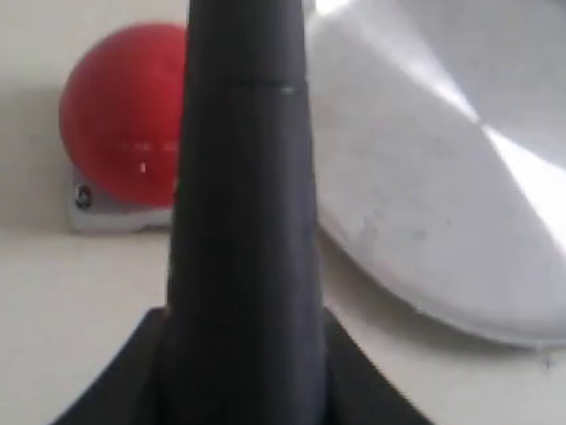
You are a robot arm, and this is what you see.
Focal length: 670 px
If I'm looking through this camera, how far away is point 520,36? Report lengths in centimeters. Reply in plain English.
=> Approximately 44.3 cm.
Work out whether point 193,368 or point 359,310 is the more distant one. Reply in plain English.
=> I think point 359,310.
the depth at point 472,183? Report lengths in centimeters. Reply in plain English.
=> The depth is 38.7 cm.
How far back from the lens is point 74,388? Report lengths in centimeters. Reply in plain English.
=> About 29.7 cm.
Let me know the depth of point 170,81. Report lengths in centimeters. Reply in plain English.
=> About 28.7 cm.
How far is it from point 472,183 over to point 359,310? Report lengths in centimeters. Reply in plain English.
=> About 10.4 cm.
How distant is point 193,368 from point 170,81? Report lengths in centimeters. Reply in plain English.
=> ~22.0 cm
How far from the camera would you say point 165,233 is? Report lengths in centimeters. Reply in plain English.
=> Somewhere near 33.6 cm.
